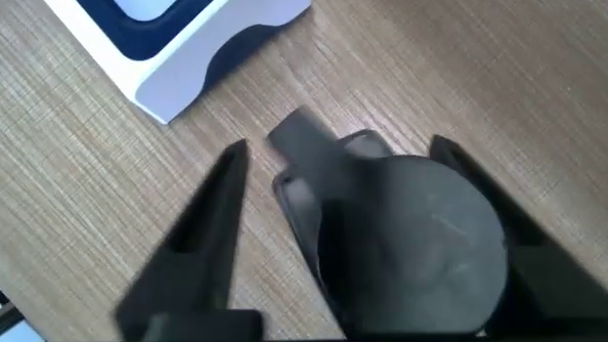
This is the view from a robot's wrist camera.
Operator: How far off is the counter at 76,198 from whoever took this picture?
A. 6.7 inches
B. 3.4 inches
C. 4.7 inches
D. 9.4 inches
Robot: A.
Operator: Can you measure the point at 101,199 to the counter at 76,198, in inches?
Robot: 0.5 inches
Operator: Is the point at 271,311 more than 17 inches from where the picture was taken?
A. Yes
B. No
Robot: B.
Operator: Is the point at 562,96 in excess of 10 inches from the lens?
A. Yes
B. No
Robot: B.
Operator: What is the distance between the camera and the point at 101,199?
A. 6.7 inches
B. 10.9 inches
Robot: A.
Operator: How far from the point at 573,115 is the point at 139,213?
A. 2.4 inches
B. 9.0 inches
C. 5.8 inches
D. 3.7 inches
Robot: B.
